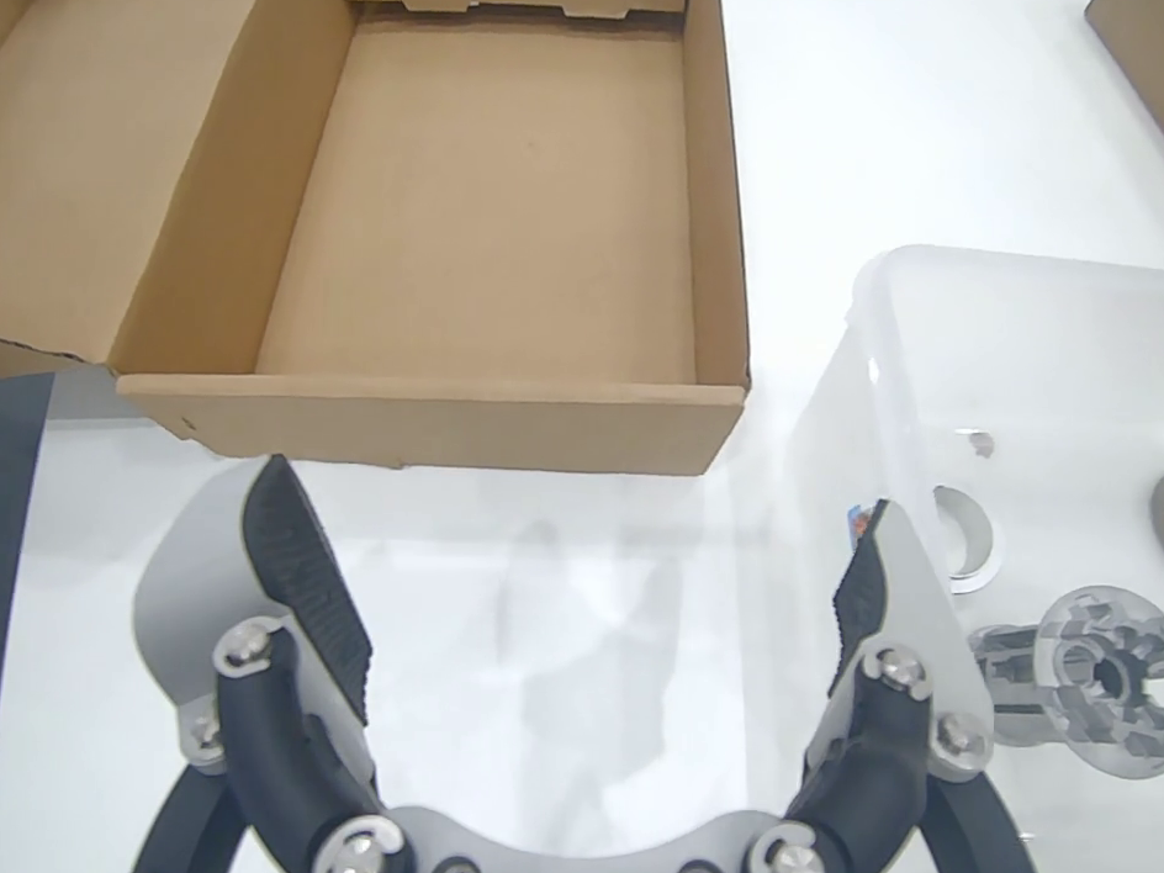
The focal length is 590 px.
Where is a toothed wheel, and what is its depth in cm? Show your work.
Location: (1106, 682)
Endpoints: (1068, 594), (1127, 778)
Span in pixels = √((1127 − 1068)² + (778 − 594)²) = 193 px
Physical span ≈ 5.7 cm
Depth = focal length × physical span ÷ span in pixels = 590 × 5.7 ÷ 193 = 17.4 cm
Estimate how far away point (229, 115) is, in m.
0.260
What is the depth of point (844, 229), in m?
0.298
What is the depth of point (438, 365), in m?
0.273
